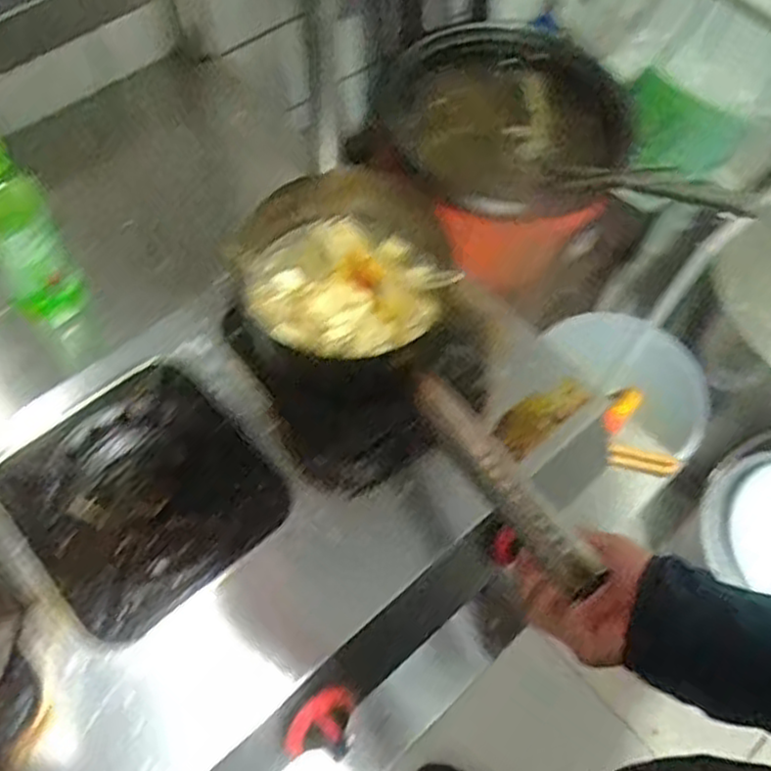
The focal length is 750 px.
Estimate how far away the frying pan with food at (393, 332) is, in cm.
54.3
